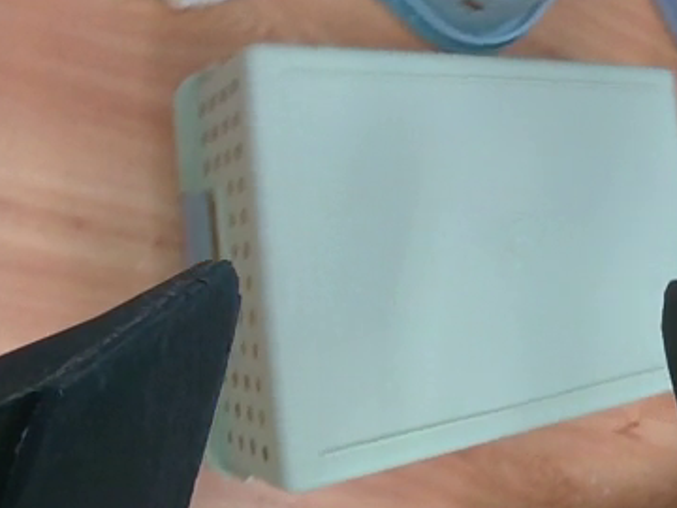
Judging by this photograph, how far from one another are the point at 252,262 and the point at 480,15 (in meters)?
0.218

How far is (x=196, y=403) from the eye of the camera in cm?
13.5

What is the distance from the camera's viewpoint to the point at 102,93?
373 mm

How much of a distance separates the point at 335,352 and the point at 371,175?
7.9 cm

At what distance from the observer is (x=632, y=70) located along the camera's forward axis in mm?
403

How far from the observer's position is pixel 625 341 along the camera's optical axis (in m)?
0.389

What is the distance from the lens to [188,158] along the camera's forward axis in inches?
15.07

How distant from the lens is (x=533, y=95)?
1.214ft

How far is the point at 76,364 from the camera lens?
98 millimetres

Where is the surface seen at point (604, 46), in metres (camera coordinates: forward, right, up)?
(0.505, 0.193, 0.151)

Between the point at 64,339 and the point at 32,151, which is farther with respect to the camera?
the point at 32,151

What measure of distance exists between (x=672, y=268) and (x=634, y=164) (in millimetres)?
65

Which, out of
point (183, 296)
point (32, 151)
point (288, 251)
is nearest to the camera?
point (183, 296)

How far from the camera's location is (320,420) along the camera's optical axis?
31.9 centimetres

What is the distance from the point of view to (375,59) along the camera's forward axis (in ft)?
1.101

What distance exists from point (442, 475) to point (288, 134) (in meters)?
0.231

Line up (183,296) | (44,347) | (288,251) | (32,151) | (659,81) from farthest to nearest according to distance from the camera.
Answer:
1. (659,81)
2. (32,151)
3. (288,251)
4. (183,296)
5. (44,347)

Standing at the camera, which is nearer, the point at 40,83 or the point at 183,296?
the point at 183,296

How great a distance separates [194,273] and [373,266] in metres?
0.194

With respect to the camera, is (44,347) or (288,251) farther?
(288,251)

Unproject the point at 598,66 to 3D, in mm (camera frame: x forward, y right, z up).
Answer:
(391, 146, 105)

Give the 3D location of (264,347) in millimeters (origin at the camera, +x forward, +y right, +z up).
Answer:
(317, -30, -38)

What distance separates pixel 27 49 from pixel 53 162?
0.179 feet
